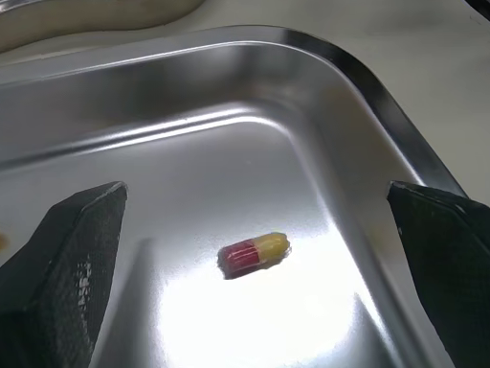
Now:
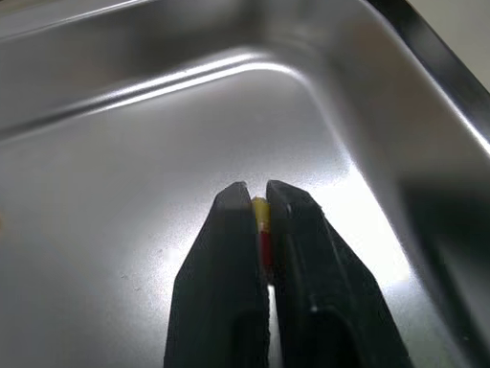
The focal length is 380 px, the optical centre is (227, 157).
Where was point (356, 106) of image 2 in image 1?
[330, 160]
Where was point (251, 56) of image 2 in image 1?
[243, 110]
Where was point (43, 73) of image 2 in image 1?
[60, 111]
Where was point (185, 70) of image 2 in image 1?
[184, 118]
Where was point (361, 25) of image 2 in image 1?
[337, 92]
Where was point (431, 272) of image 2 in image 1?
[387, 307]
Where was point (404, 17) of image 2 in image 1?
[372, 88]
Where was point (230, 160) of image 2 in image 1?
[219, 199]
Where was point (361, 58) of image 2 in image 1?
[336, 119]
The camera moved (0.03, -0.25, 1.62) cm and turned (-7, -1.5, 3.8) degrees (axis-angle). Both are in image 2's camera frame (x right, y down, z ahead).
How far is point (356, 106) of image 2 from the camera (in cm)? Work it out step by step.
In image 1: (330, 160)
Lens distortion: small
Without the rotation = (330, 160) rotated by (7, 1.5, -3.8) degrees = (340, 106)
Parallax in x = 340 - 356 = -16 px
Pixels from centre = 340 - 227 = 113 px
Depth = (focal length * move right - pixels from centre * move ahead) / parallax = (380 * 0.03 - 113 * 1.62) / (-16) = (11.4 - 183.06) / (-16) = -171.66 / (-16) = 10.7 cm
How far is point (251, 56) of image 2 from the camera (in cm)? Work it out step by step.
In image 1: (243, 110)
Lens distortion: small
Without the rotation = (243, 110) rotated by (7, 1.5, -3.8) degrees = (249, 61)
Parallax in y = 61 - 56 = 5 px, too small to triangulate
Estimated depth ≈ 13.2 cm
